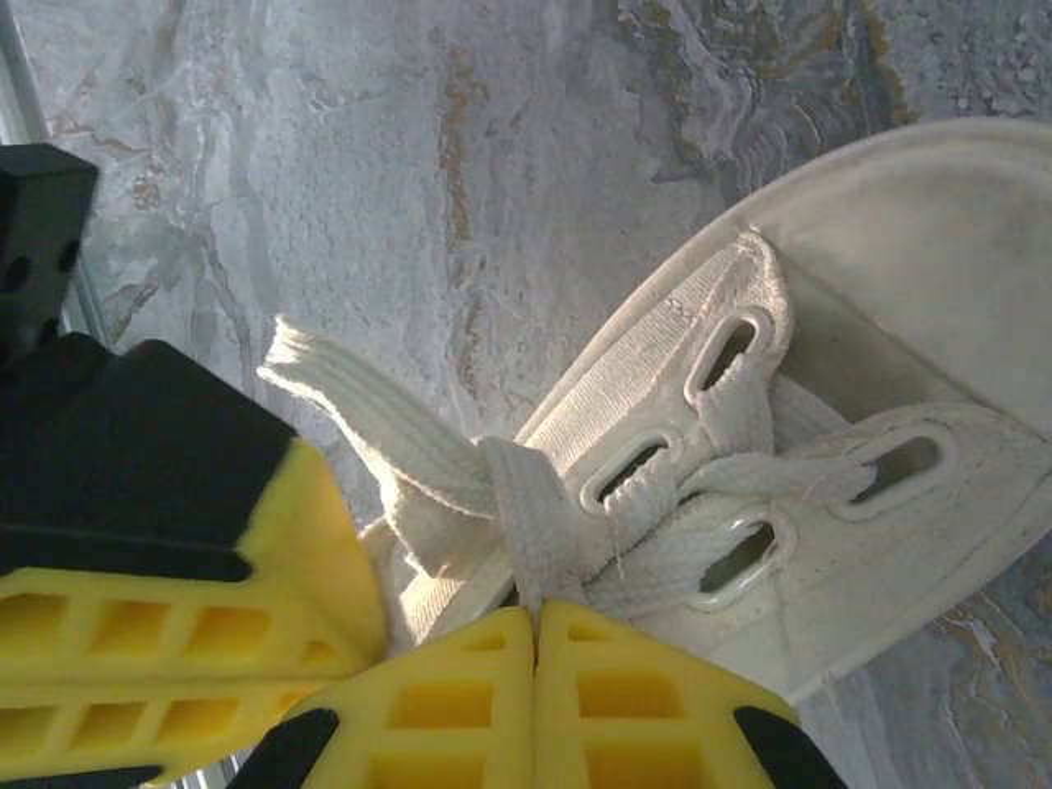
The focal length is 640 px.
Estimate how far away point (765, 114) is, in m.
0.179
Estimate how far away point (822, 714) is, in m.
0.163
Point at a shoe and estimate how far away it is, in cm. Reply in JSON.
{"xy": [791, 456], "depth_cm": 11.7}
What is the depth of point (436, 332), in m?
0.225
